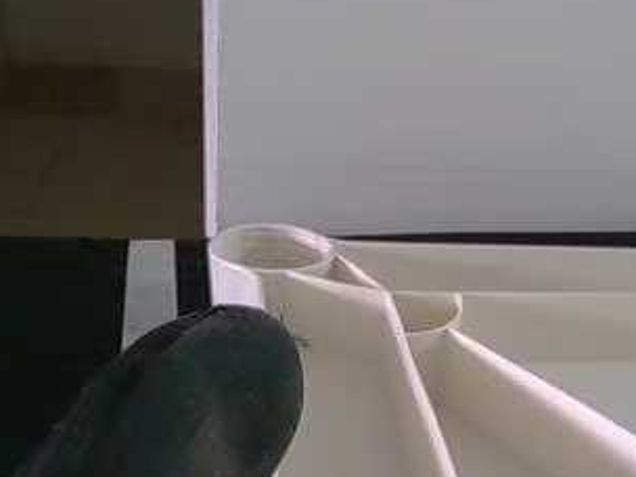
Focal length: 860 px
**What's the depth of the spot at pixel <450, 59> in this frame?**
The z-distance from the camera to the spot at pixel <450, 59> is 47.6cm.

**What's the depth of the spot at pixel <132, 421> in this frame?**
The z-distance from the camera to the spot at pixel <132, 421> is 7.1cm.

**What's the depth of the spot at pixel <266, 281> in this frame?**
The z-distance from the camera to the spot at pixel <266, 281> is 36.0cm.

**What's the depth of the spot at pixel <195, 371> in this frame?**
The z-distance from the camera to the spot at pixel <195, 371> is 7.9cm.

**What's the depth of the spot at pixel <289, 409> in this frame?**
The z-distance from the camera to the spot at pixel <289, 409> is 9.7cm.

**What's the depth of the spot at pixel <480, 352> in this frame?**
The z-distance from the camera to the spot at pixel <480, 352> is 32.2cm.

